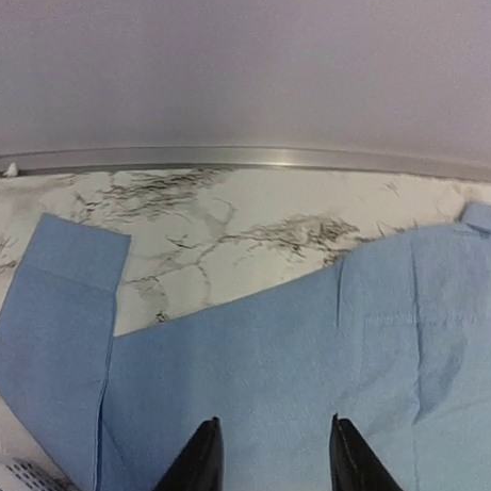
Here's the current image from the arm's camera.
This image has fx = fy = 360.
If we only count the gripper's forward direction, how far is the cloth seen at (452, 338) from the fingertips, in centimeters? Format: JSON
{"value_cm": 19.4}

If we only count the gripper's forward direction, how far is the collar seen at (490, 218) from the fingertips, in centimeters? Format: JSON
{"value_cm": 29.3}

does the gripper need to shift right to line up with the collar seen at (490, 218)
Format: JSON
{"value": true}

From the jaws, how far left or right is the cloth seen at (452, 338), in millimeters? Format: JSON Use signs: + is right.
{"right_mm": 178}

